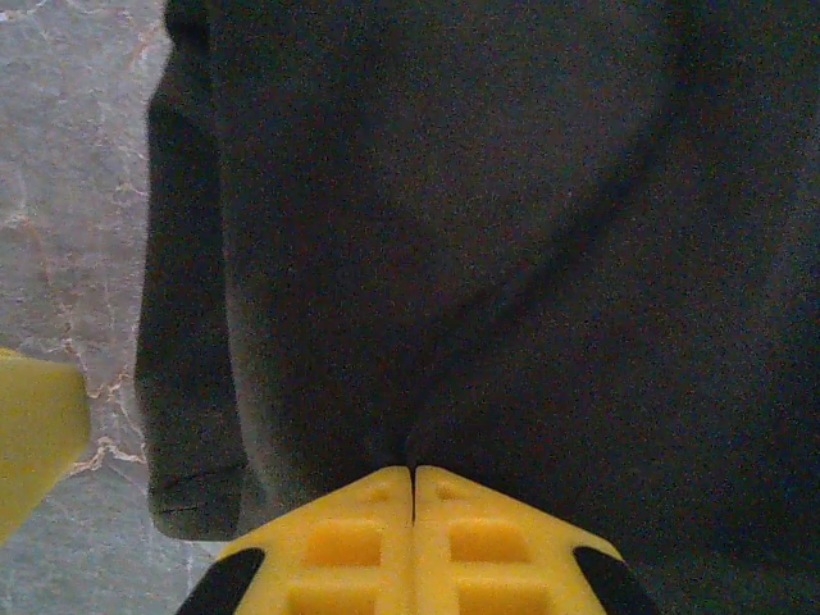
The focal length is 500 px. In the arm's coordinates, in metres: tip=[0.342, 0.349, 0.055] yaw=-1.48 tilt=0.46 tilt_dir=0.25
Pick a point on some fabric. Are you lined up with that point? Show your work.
Fabric: pixel (493, 242)
Spot straight below the gripper: (422, 467)
Error right in the image ≈ 0.016 m
Error up in the image ≈ 0.049 m
Image right, in the arm's axes = (cos(yaw), sin(yaw)) = (cos(-1.48), sin(-1.48)) = (0.091, -0.996)
Image up, in the arm's axes = (-sin(yaw), cos(yaw)) = (0.996, 0.091)
Move = error right × image right + error up × image up = 0.016 × (0.091, -0.996) + 0.049 × (0.996, 0.091) = (0.050, -0.011) m
Target = tip + move = (0.342, 0.349) + (0.050, -0.011) = (0.392, 0.338) m
Distance to move = √(0.050² + (-0.011)²) = 0.051 m
Lined up (within 0.02 m)? 0.051 ≥ 0.02, so no
